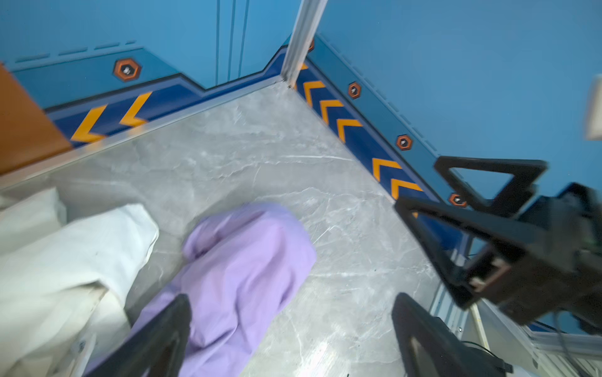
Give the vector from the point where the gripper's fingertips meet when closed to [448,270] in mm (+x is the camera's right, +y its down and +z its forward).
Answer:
(114, 8, 61)

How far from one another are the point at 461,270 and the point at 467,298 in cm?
1.8

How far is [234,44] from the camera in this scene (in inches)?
20.19

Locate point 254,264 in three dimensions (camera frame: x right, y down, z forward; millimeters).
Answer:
(-67, 121, 342)

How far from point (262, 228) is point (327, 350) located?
0.837ft

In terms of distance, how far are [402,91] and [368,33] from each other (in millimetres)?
161

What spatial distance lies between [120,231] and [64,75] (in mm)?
245

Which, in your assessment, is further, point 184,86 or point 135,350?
point 184,86

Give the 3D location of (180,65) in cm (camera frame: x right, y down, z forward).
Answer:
(-24.7, -24.0, 45.4)

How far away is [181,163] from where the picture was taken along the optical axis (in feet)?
1.492

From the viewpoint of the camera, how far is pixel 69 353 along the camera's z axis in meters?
0.259

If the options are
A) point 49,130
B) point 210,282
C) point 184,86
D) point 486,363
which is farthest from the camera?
point 184,86

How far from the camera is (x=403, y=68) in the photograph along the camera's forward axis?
1.664 feet

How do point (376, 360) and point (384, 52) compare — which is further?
point (384, 52)

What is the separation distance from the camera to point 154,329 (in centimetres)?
7.1

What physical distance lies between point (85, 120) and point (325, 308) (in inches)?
22.73

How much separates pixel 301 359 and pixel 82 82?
0.583 meters

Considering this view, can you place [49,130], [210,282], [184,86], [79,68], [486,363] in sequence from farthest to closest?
1. [184,86]
2. [49,130]
3. [79,68]
4. [210,282]
5. [486,363]

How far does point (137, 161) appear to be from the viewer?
428 mm

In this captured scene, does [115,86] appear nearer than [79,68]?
No

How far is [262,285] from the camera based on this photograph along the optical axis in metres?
0.340

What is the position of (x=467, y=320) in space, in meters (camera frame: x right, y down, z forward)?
(0.437, 0.320, 0.531)

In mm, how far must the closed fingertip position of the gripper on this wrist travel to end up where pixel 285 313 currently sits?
354

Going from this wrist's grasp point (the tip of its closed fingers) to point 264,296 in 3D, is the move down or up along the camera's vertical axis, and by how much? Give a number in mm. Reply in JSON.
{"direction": "down", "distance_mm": 115}

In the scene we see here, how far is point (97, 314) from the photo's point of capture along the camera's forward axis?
11.11 inches

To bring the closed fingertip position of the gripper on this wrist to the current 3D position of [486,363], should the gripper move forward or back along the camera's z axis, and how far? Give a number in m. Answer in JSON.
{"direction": "back", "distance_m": 0.034}

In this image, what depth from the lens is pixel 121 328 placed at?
307mm
